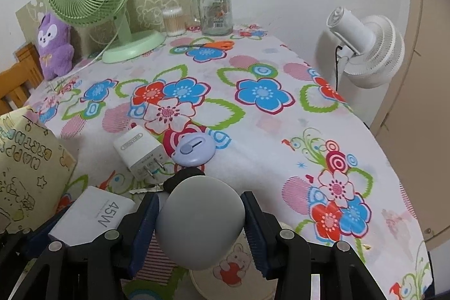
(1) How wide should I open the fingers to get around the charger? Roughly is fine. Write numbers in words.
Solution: Thirty-eight millimetres.
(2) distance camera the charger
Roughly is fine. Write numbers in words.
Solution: One hundred eighty millimetres.
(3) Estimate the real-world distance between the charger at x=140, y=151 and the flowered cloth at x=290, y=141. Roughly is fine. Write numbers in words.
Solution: One hundred fifty-two millimetres.
